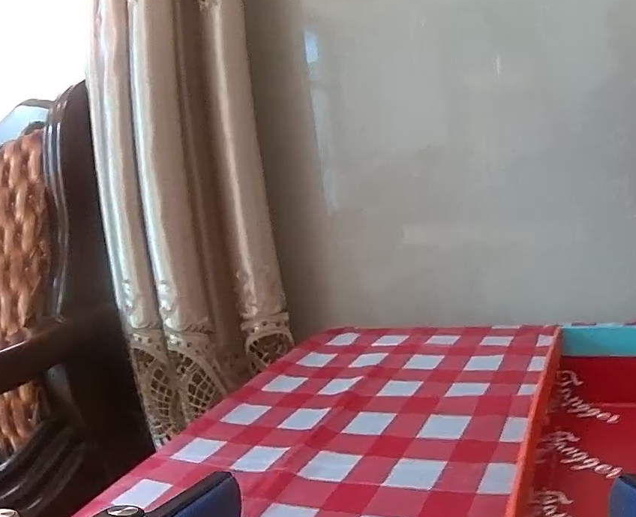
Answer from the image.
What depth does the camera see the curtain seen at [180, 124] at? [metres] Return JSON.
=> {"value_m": 0.616}
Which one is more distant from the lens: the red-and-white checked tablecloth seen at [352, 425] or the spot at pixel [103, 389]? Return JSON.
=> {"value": "spot at pixel [103, 389]"}
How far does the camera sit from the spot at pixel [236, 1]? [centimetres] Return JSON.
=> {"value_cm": 62.6}
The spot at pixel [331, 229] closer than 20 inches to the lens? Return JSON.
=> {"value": false}
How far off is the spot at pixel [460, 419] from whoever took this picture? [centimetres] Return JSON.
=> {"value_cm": 36.1}
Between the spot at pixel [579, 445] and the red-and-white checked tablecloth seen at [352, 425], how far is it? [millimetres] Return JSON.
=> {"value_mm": 159}
